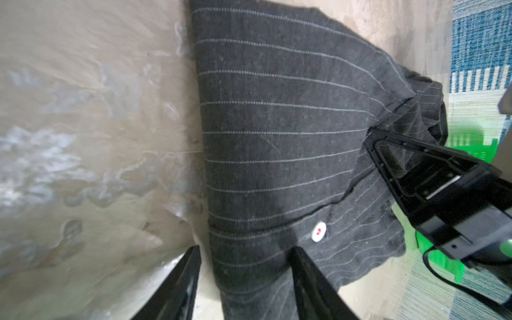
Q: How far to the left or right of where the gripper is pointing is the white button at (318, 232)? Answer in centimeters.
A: 5.0 cm right to line up with the white button at (318, 232).
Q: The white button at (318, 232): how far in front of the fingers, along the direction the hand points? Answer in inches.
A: Approx. 0.9 in.
